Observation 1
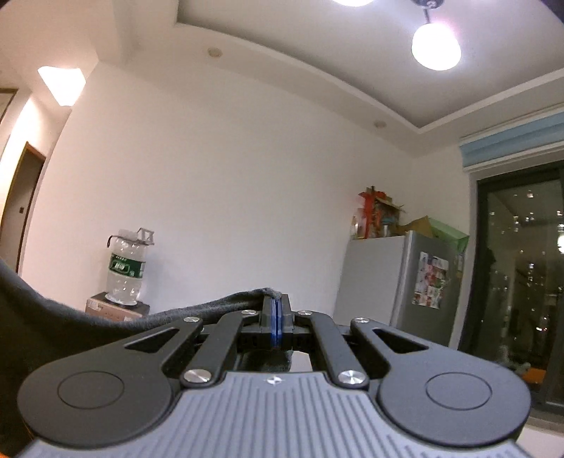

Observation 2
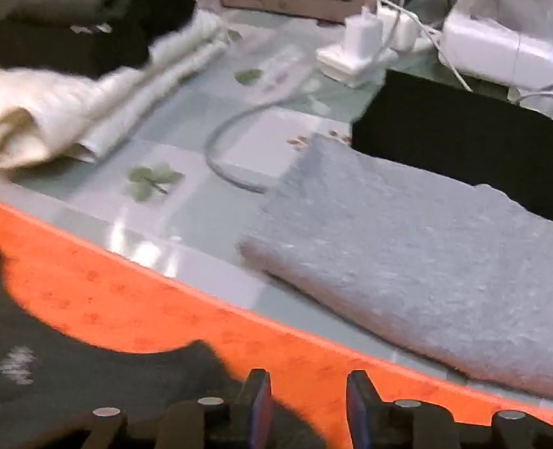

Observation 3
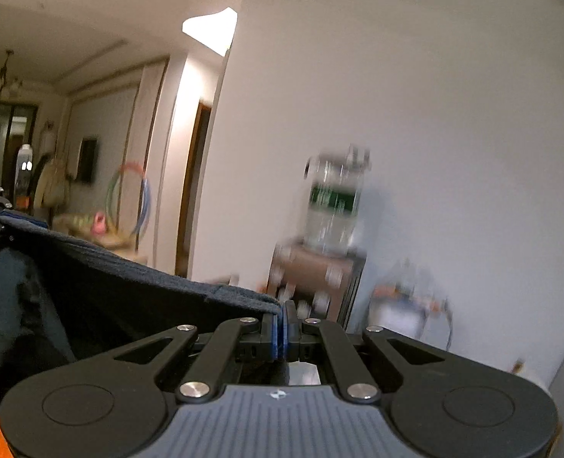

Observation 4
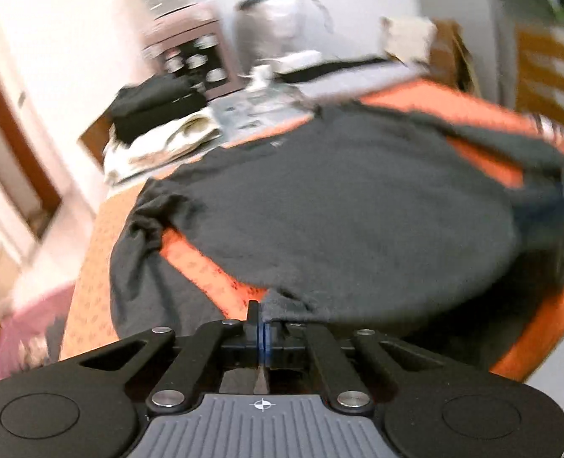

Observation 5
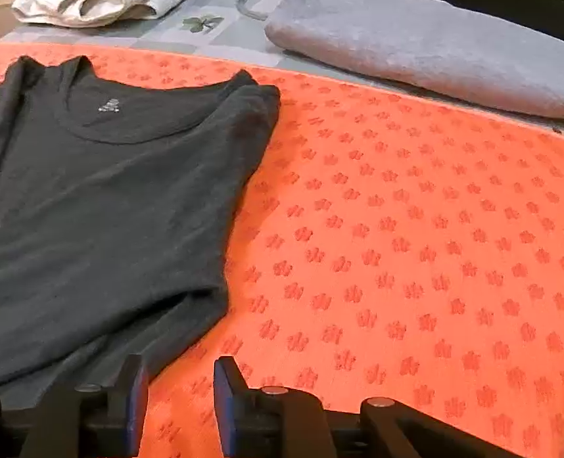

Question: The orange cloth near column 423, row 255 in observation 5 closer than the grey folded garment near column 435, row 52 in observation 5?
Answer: yep

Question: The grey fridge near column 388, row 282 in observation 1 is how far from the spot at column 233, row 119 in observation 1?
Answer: 1.21 metres

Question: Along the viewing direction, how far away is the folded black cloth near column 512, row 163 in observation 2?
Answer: 0.33 metres

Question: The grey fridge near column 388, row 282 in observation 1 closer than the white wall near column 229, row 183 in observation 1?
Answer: yep

